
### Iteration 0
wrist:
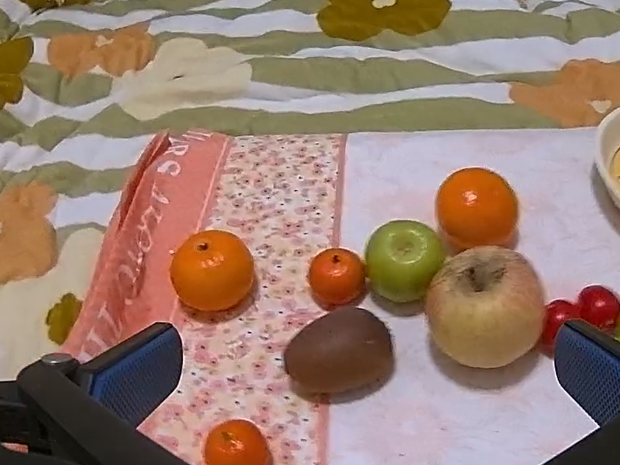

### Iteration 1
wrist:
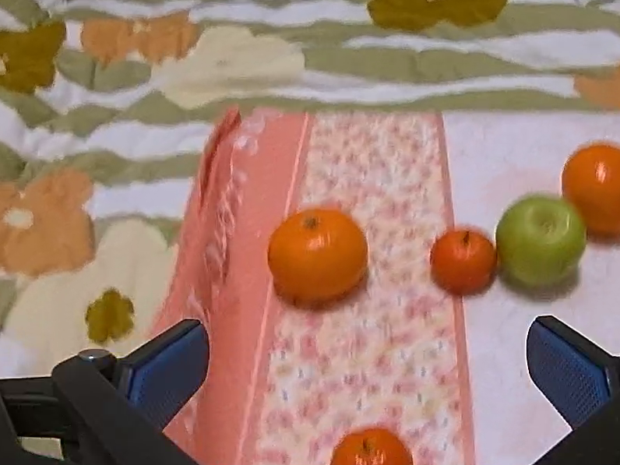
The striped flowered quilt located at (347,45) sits 39 inches from the camera.
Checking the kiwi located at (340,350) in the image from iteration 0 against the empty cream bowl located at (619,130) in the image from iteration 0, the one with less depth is the kiwi.
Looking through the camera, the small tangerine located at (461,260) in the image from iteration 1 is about 13 inches away.
